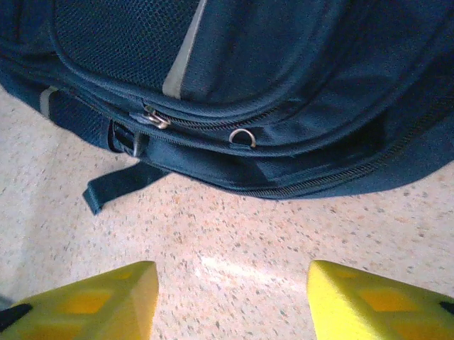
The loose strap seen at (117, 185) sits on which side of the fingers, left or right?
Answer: left
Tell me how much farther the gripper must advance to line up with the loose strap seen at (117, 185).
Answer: 6.0 in
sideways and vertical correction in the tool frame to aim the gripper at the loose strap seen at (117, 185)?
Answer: left 4.1 in, down 2.0 in
